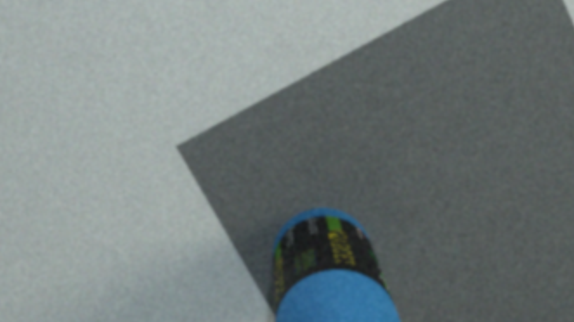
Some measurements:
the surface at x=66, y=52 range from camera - 435 millimeters.
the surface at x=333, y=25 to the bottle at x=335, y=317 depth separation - 99 millimeters.
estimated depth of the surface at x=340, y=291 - 348 millimeters.
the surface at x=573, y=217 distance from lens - 466 millimeters.
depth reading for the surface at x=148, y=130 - 447 millimeters.
